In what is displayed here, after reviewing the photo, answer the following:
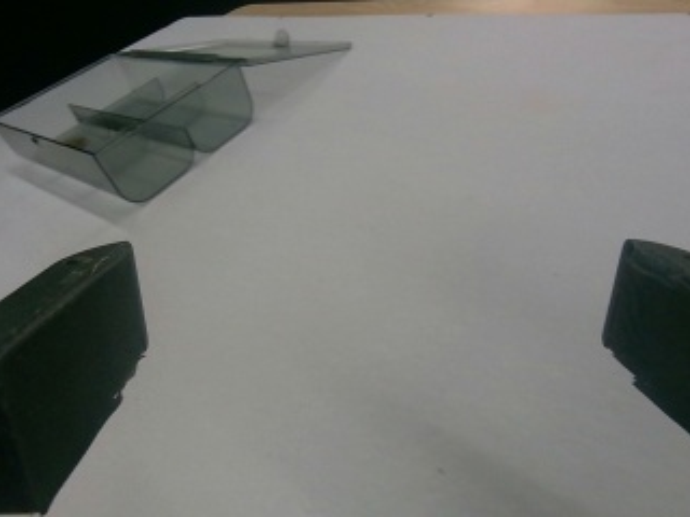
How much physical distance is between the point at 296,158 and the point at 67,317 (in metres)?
0.243

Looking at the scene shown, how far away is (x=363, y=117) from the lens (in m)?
0.317

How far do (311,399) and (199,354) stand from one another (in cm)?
5.8

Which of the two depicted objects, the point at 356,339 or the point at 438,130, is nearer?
the point at 356,339

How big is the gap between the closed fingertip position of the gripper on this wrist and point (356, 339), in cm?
7.7

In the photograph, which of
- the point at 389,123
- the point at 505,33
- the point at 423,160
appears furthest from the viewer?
the point at 505,33

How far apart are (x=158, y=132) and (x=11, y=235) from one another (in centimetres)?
12.8

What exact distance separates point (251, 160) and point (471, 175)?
0.478 feet

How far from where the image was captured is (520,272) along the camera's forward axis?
19.1cm

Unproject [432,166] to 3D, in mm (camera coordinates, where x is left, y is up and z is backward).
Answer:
(-48, 50, -258)

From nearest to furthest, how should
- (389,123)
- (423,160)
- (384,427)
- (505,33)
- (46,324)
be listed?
1. (46,324)
2. (384,427)
3. (423,160)
4. (389,123)
5. (505,33)

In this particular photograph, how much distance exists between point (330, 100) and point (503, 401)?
10.37 inches

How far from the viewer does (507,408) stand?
0.152 m

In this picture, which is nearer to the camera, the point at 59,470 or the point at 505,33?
the point at 59,470

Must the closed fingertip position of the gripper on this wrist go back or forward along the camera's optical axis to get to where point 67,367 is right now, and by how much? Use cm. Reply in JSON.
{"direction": "back", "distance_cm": 4.6}

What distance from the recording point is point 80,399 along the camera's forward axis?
0.228 feet

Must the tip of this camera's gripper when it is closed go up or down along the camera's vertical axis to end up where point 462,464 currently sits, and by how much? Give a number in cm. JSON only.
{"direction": "down", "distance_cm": 5.6}

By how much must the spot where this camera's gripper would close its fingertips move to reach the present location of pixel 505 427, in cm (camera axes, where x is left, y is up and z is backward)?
(-4.3, -4.7, -3.5)

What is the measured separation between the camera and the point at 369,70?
1.222 feet

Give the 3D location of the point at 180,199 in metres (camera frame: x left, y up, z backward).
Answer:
(0.104, 0.038, -0.296)

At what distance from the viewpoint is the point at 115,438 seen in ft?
0.584

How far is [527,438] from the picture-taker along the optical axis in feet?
0.471

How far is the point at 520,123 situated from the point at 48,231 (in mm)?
306

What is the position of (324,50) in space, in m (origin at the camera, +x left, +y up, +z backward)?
(0.018, 0.186, -0.418)

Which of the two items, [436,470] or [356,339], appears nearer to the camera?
[436,470]

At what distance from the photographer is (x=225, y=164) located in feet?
1.031

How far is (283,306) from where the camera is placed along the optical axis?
20.7 centimetres
